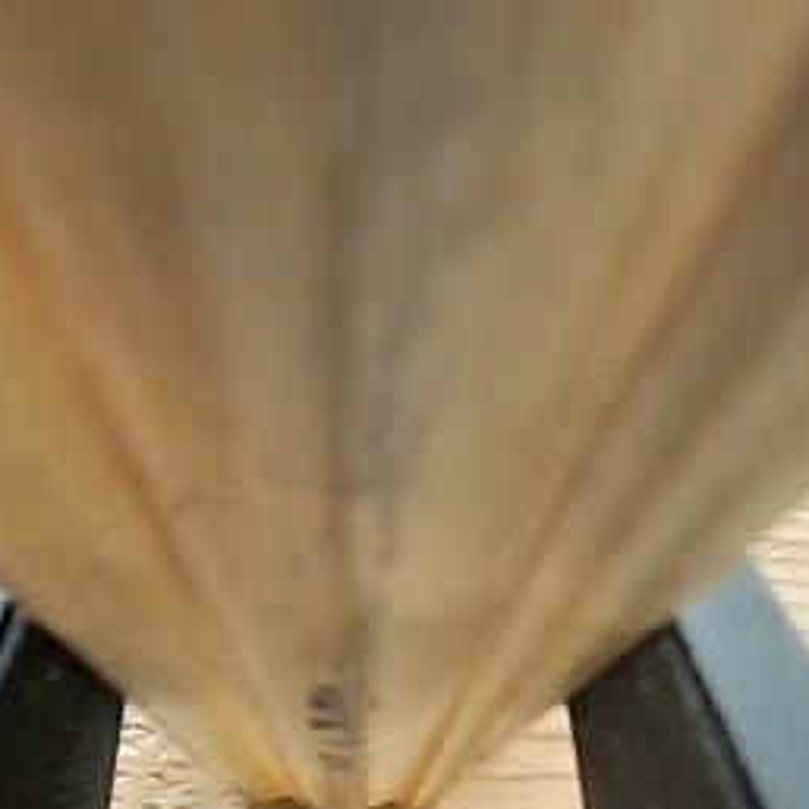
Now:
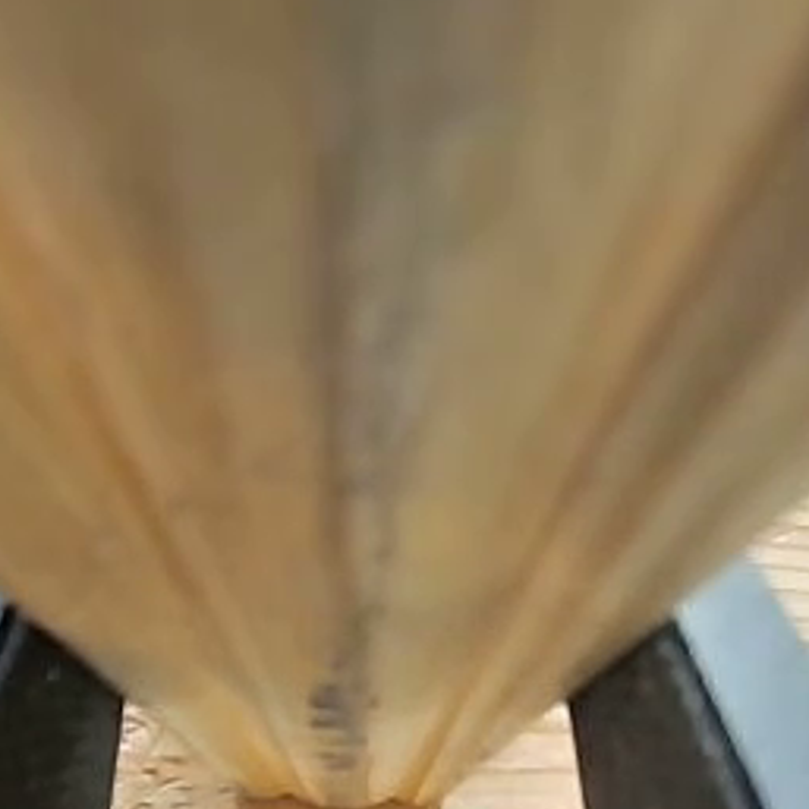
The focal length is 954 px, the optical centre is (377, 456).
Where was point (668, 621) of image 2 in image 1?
on the gripper
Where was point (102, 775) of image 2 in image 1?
on the gripper
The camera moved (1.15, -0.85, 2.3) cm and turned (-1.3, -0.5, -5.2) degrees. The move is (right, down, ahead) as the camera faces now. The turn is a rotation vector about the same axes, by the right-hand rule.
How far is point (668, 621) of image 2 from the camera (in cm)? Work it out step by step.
In image 1: it moves with the camera, so can't triangulate
Depth ≈ 6.9 cm
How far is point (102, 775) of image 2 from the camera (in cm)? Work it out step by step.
In image 1: it moves with the camera, so can't triangulate
Depth ≈ 8.1 cm
